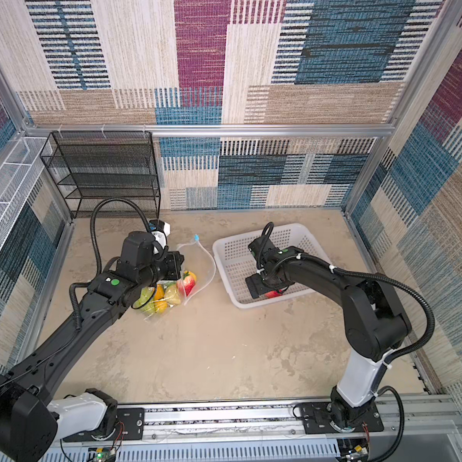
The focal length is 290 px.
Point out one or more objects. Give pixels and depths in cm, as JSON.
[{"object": "black wire shelf rack", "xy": [83, 166], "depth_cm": 108.4}, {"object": "aluminium rail frame", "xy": [429, 429], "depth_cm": 73.9}]
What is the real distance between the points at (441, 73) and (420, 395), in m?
0.877
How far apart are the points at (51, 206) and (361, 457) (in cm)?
125.3
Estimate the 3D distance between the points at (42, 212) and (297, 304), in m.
0.962
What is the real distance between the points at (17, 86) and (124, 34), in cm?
36.3
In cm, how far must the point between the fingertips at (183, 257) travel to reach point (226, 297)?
19.6
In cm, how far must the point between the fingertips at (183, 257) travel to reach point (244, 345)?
33.6
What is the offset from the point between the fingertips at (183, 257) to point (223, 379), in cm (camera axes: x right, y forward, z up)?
11.1, 3.6, -34.4
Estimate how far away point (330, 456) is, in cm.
71.0
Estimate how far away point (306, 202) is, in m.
1.251
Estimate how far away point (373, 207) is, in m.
1.104
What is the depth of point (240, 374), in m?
0.829
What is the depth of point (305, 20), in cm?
73.8
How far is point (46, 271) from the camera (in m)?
1.098
